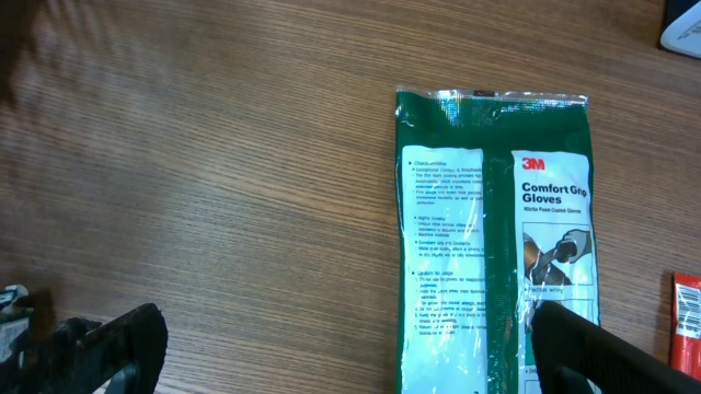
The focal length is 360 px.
**how should the end effector move to reach the red snack packet, relative to itself
Answer in a sentence.**
The fingertips need to go 21.6 centimeters to the right, 12.3 centimeters down and 8.8 centimeters forward.

**Does reaching the package at (495,170) mean moving the hand left or right? Tell me briefly.**
Confirmed: right.

**How far forward of the tool tip is the package at (495,170), along the tool axis? Tell me briefly.**
14.4 centimeters from the fingertips.

